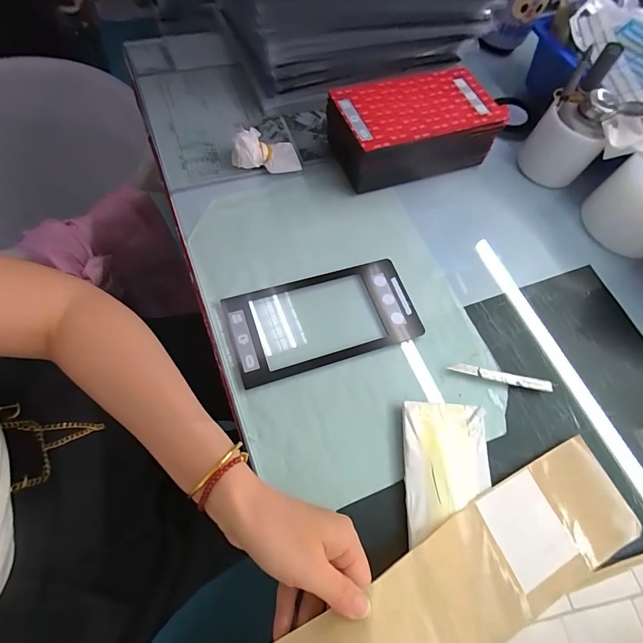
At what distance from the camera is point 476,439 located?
35.5 centimetres

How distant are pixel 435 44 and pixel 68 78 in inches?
30.97

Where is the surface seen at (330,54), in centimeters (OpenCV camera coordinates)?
(1.1, -35.3, 48.8)

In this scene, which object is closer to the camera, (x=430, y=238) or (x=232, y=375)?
(x=232, y=375)

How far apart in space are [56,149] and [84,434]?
0.835 metres

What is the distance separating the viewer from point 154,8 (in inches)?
66.65

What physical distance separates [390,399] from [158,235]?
55.8cm

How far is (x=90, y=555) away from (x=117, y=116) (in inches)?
34.98

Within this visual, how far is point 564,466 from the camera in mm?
352

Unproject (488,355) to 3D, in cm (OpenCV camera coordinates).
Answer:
(18.4, 3.7, 40.7)

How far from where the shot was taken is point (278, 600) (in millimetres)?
274

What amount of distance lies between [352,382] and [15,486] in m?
0.328

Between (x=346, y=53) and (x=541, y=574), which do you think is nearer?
(x=541, y=574)

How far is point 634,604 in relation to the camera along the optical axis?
12.30 inches

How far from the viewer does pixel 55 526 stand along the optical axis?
0.372 metres

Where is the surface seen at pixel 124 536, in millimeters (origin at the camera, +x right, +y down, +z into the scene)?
(-211, 231, 395)

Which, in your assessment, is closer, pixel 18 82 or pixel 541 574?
pixel 541 574

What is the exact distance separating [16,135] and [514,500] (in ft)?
4.019

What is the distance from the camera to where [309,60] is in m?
0.487

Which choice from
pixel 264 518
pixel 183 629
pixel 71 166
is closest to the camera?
pixel 264 518

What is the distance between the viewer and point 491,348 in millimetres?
412

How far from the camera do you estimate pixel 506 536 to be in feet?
1.064

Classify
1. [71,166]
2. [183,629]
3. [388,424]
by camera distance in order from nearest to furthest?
[388,424] < [183,629] < [71,166]
